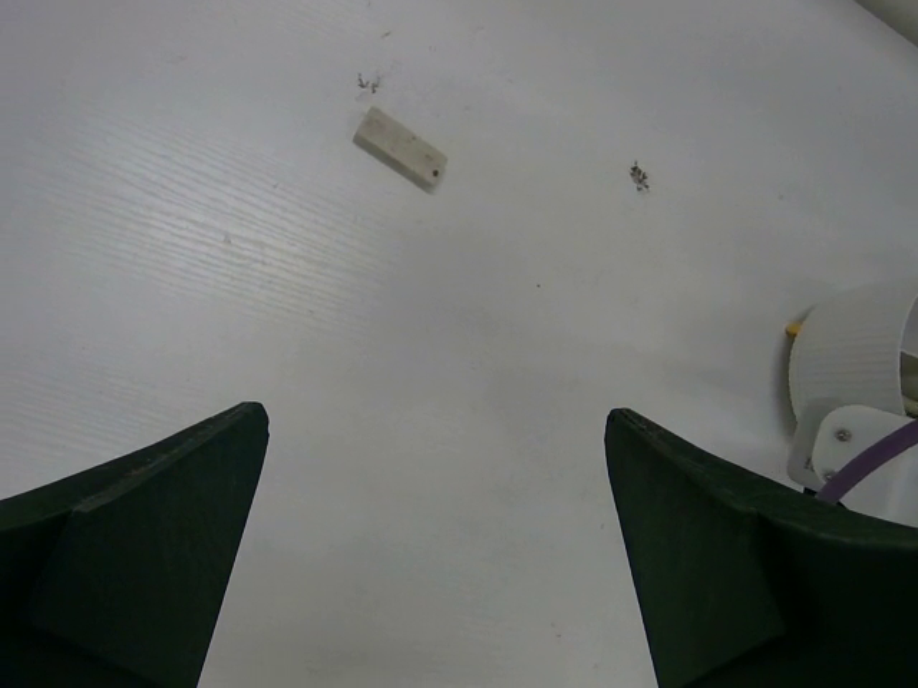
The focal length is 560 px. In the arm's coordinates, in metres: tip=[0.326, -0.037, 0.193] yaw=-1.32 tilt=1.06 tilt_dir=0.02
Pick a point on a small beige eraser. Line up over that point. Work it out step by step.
Small beige eraser: at (390, 142)
Going straight down, the gripper lands at: (325, 421)
Offset right in the picture ≈ 0.029 m
Offset up in the picture ≈ 0.162 m
Picture right, in the arm's axes = (cos(yaw), sin(yaw)) = (cos(-1.32), sin(-1.32)) = (0.248, -0.969)
Picture up, in the arm's axes = (-sin(yaw), cos(yaw)) = (0.969, 0.248)
Move = offset right × picture right + offset up × picture up = 0.029 × (0.248, -0.969) + 0.162 × (0.969, 0.248) = (0.164, 0.012) m
Target = tip + move = (0.326, -0.037) + (0.164, 0.012) = (0.490, -0.025) m
Distance to move = √(0.164² + 0.012²) = 0.164 m
Lined up before moving (within 0.02 m)? 0.164 ≥ 0.02, so no
